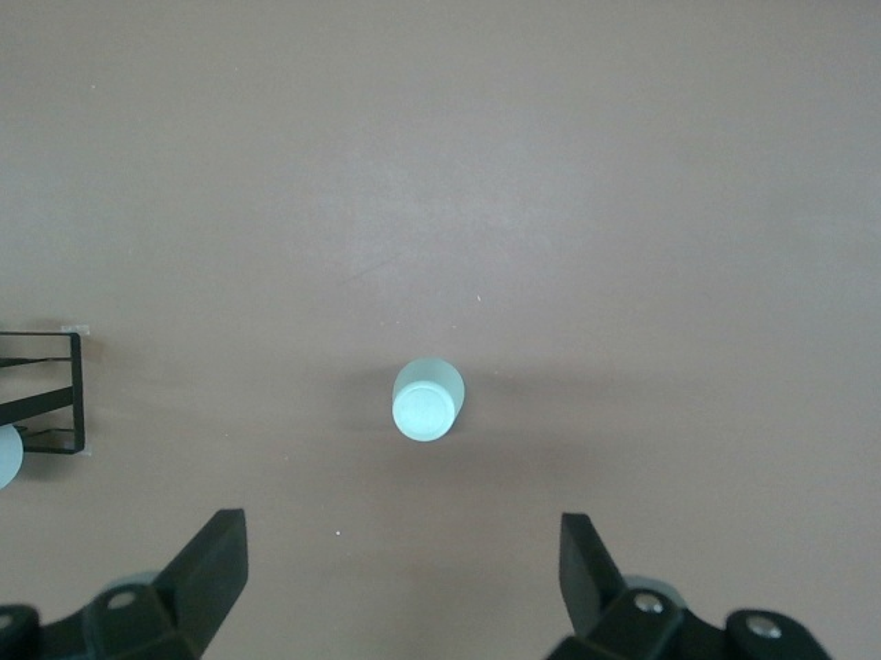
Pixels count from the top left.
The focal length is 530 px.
Prompt: If we only count the gripper's forward direction, how far is the light blue cup at pixel (430, 385) from the fingertips (m)?
Response: 0.317 meters

